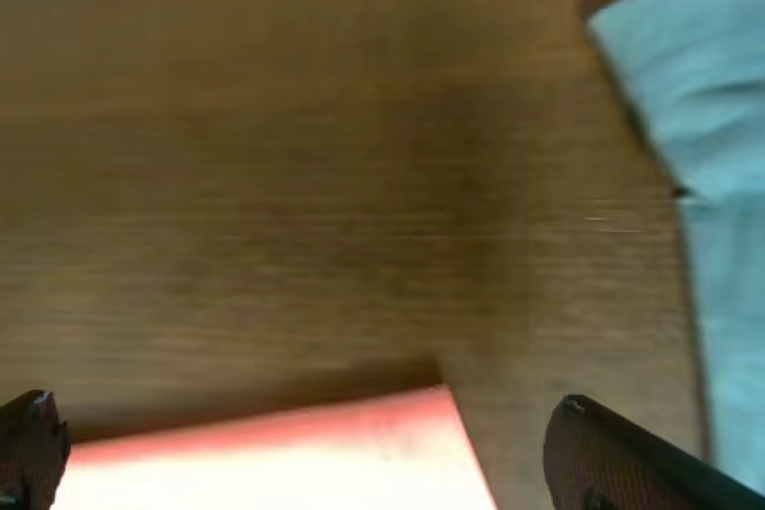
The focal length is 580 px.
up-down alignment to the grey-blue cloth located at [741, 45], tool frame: 5.4 cm up.
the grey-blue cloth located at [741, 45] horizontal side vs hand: Right.
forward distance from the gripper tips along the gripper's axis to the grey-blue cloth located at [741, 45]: 5.1 cm.
